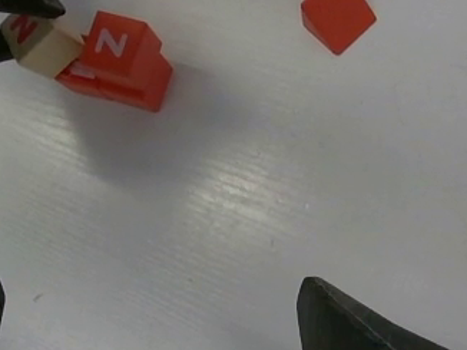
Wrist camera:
**Suppose the red roof-shaped block seen at (x=337, y=9) gets towed away from the tan cube seen at (x=46, y=50). Which side of the red roof-shaped block seen at (x=337, y=9) is at the front, left or right?**
right

**If the red roof-shaped block seen at (x=337, y=9) tows the tan cube seen at (x=46, y=50) behind it, which way is the pair heading in the image, left or right?**
right

